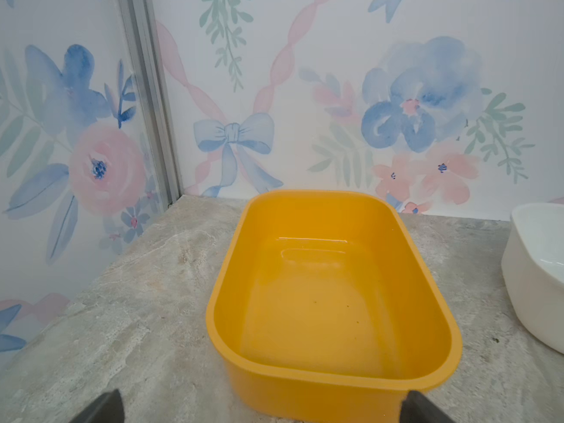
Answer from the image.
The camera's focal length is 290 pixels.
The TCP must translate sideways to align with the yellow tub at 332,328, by 0.07 m to the right.
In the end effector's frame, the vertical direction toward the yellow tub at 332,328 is down.
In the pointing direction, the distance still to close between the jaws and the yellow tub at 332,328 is 0.14 m.
